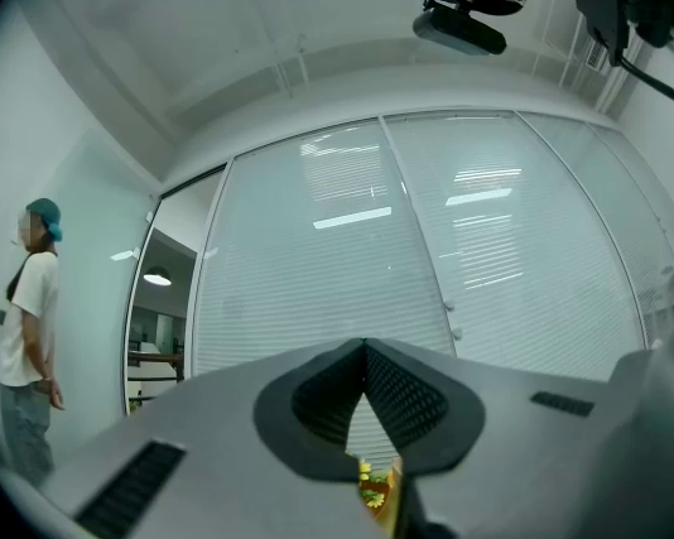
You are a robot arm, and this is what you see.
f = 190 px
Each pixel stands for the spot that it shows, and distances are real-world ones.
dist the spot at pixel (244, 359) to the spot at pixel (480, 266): 933 mm
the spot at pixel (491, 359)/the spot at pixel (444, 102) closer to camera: the spot at pixel (491, 359)
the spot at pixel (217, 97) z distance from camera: 1272 mm
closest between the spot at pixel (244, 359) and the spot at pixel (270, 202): the spot at pixel (244, 359)
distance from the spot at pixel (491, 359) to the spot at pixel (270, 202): 1100 mm
